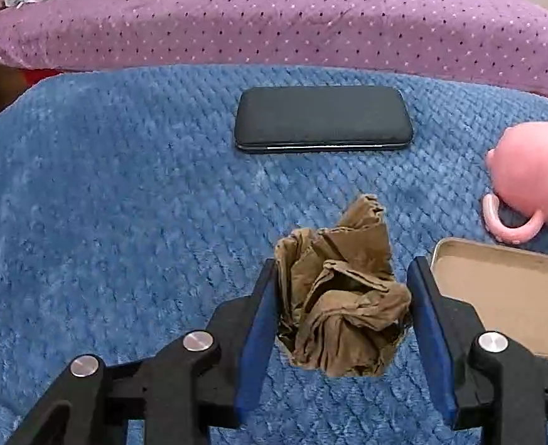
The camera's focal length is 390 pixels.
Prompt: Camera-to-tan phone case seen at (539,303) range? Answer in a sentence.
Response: The range from the camera to the tan phone case seen at (539,303) is 19.1cm.

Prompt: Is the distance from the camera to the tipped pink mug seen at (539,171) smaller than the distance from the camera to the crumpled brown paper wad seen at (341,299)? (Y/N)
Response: N

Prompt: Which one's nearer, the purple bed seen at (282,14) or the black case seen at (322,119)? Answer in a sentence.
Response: Comparing the purple bed seen at (282,14) with the black case seen at (322,119), the nearer to the camera is the black case.

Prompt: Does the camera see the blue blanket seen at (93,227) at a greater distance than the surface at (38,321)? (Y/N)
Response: Y

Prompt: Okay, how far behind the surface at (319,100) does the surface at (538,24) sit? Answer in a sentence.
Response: From the camera, the surface at (538,24) is more distant than the surface at (319,100) by 38.7cm.

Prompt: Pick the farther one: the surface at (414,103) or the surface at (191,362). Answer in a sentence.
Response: Given the surface at (414,103) and the surface at (191,362), the farther one from the lens is the surface at (414,103).

